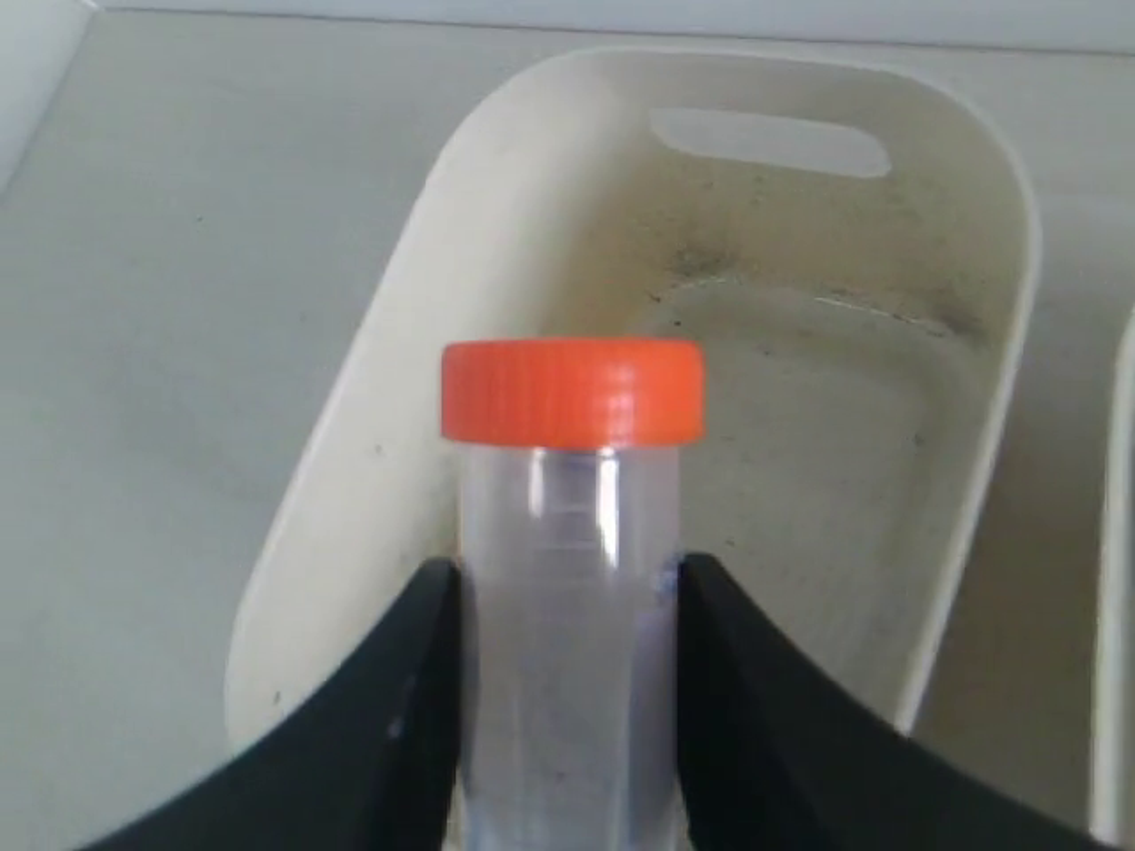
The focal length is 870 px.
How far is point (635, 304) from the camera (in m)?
0.373
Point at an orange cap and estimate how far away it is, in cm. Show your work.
Pixel: (571, 392)
Endpoints: (571, 451), (572, 339)
Size in the image = sqrt((572 - 571)^2 + (451 - 339)^2) = 112 px
Actual size: about 1.2 cm
Depth = focal length * actual size / size in the image = 870 * 1.2 / 112 = 9.3 cm
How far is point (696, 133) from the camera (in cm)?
27.7
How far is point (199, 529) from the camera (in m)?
0.472
